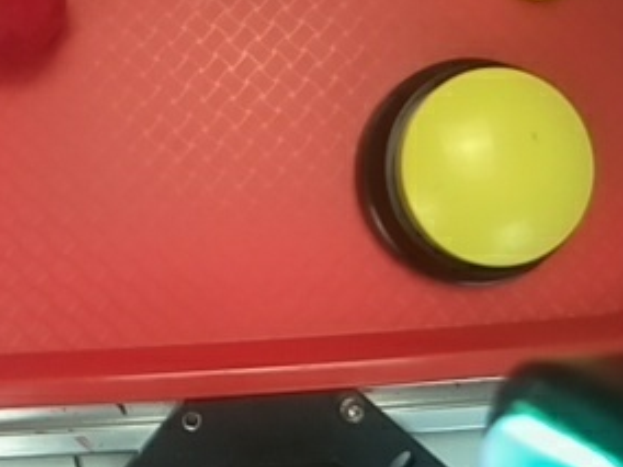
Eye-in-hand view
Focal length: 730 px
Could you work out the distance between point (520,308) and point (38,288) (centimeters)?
18.8cm
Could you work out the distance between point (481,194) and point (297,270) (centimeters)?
7.4cm
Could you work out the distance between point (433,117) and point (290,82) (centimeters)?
6.0cm
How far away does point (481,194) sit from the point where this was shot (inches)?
10.1in
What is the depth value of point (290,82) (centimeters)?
28.2cm
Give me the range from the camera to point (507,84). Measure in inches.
10.2in
